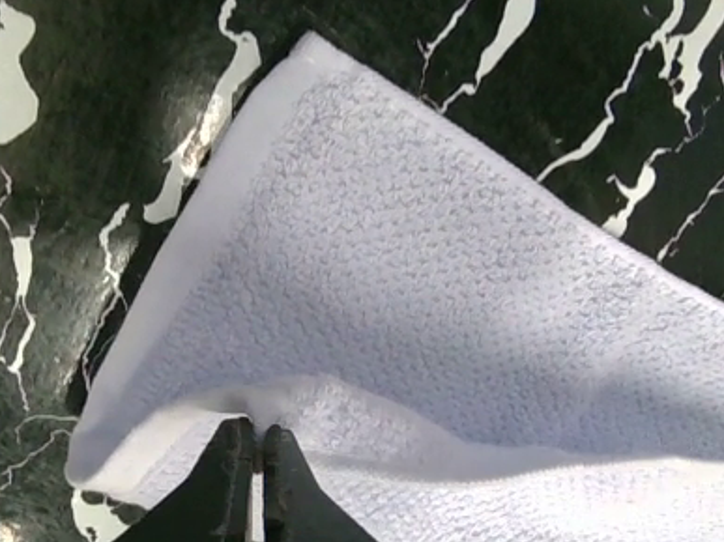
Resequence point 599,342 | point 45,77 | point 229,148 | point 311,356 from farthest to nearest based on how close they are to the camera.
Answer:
1. point 599,342
2. point 311,356
3. point 229,148
4. point 45,77

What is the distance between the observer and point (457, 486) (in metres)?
0.239

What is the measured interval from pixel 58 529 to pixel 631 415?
0.648 feet

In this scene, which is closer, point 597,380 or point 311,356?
point 311,356

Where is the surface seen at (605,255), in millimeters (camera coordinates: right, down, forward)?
(74, -4, 238)

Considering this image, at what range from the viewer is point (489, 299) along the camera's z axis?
0.747 ft

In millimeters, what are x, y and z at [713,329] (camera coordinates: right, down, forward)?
(120, 21, 265)

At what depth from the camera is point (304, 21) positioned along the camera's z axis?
0.182m

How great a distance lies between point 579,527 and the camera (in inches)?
10.48

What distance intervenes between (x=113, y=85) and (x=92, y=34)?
0.012 meters

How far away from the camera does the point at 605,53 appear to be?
0.213 metres

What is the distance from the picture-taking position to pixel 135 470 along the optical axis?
207 millimetres

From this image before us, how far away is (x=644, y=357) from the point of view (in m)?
0.257

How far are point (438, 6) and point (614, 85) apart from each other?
5.9 centimetres

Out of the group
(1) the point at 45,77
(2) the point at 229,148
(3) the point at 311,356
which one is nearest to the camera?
(1) the point at 45,77

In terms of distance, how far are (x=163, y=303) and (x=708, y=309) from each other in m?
0.183

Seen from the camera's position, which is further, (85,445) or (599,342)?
(599,342)

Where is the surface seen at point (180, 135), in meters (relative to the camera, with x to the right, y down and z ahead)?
(-0.045, -0.034, 0.182)

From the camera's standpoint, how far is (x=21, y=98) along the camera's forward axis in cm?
16.5

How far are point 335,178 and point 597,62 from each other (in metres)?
0.079

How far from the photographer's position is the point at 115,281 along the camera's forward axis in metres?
0.190

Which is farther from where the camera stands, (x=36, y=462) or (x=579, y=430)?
(x=579, y=430)

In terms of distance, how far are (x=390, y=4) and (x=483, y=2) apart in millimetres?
25
